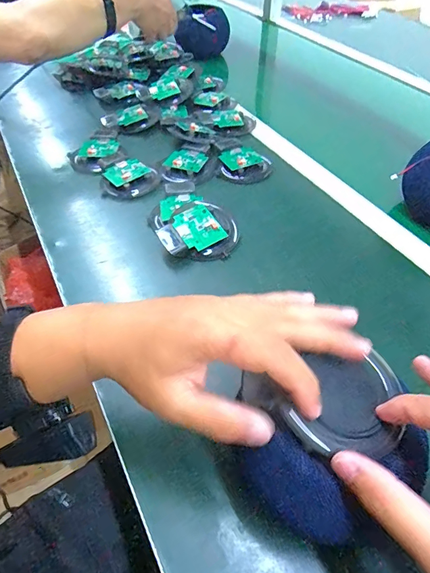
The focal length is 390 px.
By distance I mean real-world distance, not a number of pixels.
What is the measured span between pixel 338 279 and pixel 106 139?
45.7cm

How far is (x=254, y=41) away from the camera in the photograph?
121.2cm

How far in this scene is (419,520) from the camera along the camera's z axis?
7.42 inches

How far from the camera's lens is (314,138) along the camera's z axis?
1032mm

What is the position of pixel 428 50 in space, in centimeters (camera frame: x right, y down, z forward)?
(62.6, -69.1, 114.9)

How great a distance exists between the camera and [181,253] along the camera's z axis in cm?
49.1

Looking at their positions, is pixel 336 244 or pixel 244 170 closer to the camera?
pixel 336 244

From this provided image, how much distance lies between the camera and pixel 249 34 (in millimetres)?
1220

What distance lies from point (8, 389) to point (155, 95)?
64.7 cm

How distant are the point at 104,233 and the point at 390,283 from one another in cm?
37.5

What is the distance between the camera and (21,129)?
732 millimetres

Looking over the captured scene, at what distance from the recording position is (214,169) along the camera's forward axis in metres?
0.625

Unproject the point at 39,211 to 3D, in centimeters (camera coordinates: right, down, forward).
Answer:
(-25.6, -10.9, 57.0)

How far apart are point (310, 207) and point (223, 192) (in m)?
0.130

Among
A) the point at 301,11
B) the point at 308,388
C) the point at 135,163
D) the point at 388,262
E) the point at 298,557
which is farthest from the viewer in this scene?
the point at 301,11

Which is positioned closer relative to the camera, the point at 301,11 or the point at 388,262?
the point at 388,262

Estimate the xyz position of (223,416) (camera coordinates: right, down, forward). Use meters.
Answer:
(0.005, 0.079, 0.239)

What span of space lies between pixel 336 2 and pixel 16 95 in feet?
3.429

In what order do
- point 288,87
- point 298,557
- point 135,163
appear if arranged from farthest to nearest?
point 288,87 → point 135,163 → point 298,557

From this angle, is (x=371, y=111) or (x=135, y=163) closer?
(x=135, y=163)

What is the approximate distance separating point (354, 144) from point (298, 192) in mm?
480

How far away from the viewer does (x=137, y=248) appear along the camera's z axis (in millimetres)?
513

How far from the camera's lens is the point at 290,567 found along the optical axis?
280mm
